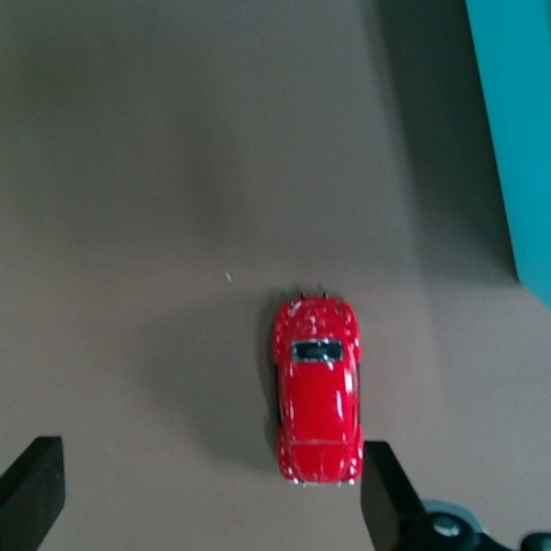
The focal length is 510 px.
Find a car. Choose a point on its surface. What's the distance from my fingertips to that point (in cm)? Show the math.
Where the fingertips would meet: pixel (217, 451), depth ≈ 16.4 cm
Car: pixel (317, 352), depth ≈ 25.2 cm
Ahead = object depth - fingertip depth = 25.2 - 16.4 = 8.8 cm
Right of the fingertips ≈ 4.3 cm
Down from the fingertips ≈ -1.7 cm
Total distance = sqrt(ahead^2 + right^2 + down^2) = sqrt(8.8^2 + 4.3^2 + (-1.7)^2) = 9.9 cm
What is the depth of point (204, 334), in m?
0.288
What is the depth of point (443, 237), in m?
0.263
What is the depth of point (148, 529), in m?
0.319
